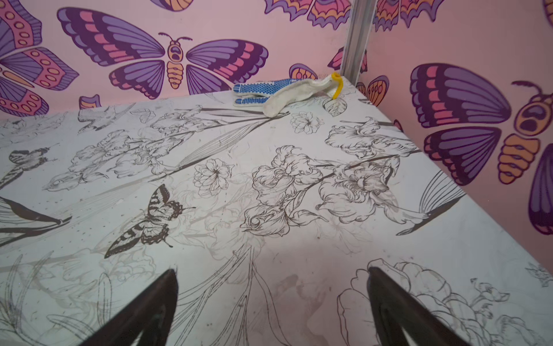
Question: How far into the scene is the surface at <230, 276>, counting from the camera?
[1] 11.2 centimeters [2] 17.7 centimeters
Answer: 2

Question: Estimate the camera's range to the surface at <224, 151>.
[1] 63.3 centimeters [2] 29.5 centimeters
Answer: 2

Question: Is the surface at <352, 283> more in the foreground than the surface at <135, 43>?
[1] No [2] Yes
Answer: 2

Question: Okay, how far behind the surface at <282, 274> does the surface at <357, 76> sit?
[1] 20.0 centimeters [2] 29.6 centimeters [3] 64.8 centimeters [4] 43.8 centimeters
Answer: 2

Question: Tell me the distance from the viewpoint to the surface at <114, 29>.
[1] 17.2 centimeters [2] 25.2 centimeters [3] 36.9 centimeters
Answer: 3

